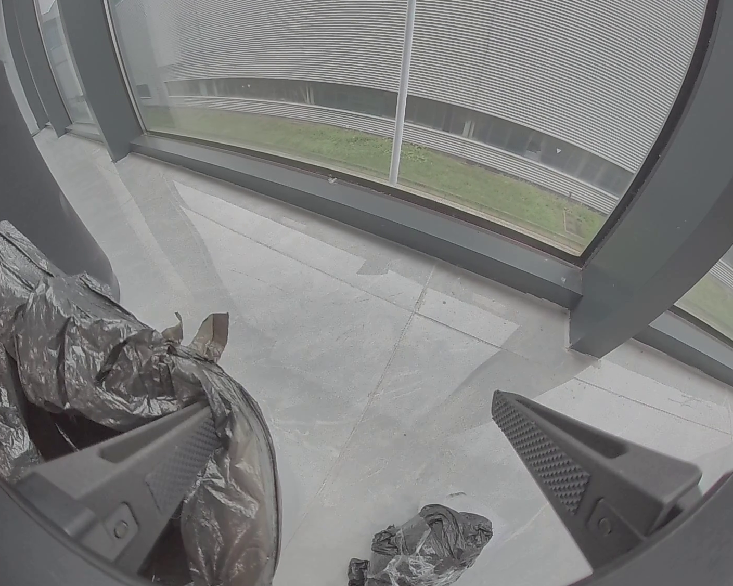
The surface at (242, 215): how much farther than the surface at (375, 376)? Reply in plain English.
It's 17.3 centimeters farther away.
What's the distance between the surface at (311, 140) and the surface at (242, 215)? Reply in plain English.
Around 21.9 centimeters.
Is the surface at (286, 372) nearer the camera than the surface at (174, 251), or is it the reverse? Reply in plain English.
I'd say the surface at (286, 372).
